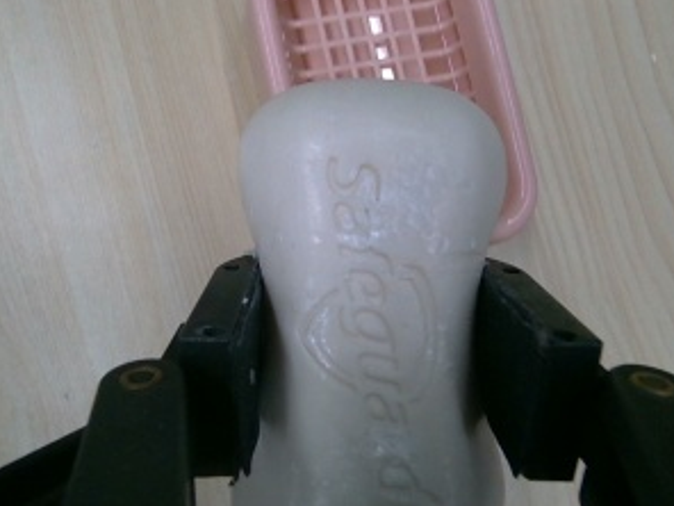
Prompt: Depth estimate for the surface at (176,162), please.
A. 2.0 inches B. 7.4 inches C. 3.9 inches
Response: B. 7.4 inches

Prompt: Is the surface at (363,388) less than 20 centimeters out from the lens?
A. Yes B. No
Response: A. Yes

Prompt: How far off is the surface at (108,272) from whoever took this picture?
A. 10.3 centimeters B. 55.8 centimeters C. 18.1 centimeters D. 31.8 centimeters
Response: C. 18.1 centimeters

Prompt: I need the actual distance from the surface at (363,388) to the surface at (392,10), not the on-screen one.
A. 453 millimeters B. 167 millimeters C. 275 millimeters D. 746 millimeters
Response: B. 167 millimeters

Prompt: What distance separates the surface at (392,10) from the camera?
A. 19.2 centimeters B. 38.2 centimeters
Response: A. 19.2 centimeters

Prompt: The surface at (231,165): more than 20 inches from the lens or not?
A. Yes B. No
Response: B. No

